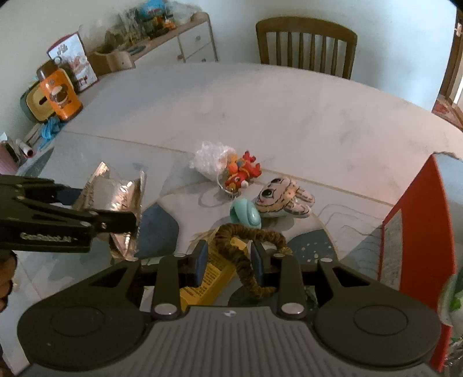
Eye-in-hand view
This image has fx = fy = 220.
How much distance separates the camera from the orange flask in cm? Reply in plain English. It's about 39.5 cm away.
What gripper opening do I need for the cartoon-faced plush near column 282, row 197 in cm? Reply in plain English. roughly 5.5 cm
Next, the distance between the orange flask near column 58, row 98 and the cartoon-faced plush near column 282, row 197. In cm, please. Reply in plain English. Approximately 60.0 cm.
